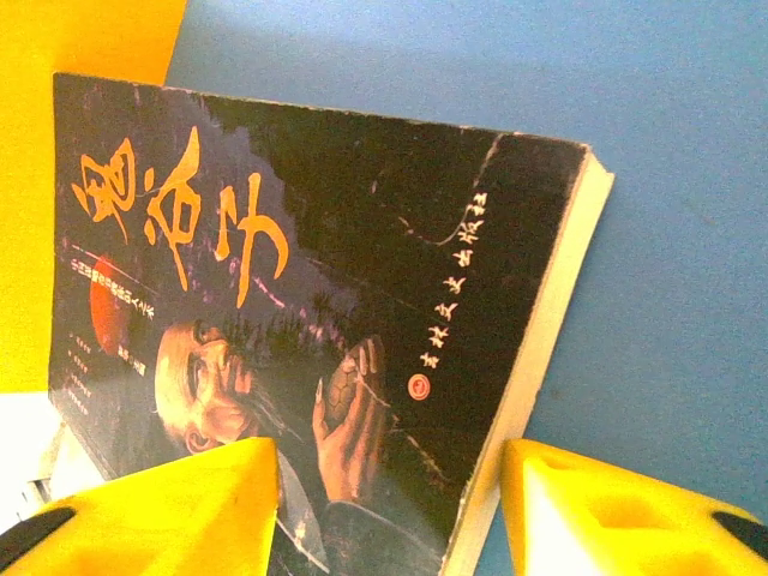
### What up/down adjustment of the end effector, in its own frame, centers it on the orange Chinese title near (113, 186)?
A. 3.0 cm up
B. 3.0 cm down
A. 3.0 cm up

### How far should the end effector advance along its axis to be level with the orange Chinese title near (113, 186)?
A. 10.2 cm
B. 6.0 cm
A. 10.2 cm

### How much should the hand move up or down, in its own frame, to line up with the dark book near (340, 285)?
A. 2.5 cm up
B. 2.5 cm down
A. 2.5 cm up

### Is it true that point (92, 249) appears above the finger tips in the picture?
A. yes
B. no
A. yes

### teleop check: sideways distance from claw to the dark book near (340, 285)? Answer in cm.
1.1 cm to the left.

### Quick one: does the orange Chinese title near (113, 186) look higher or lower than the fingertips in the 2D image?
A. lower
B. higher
B. higher

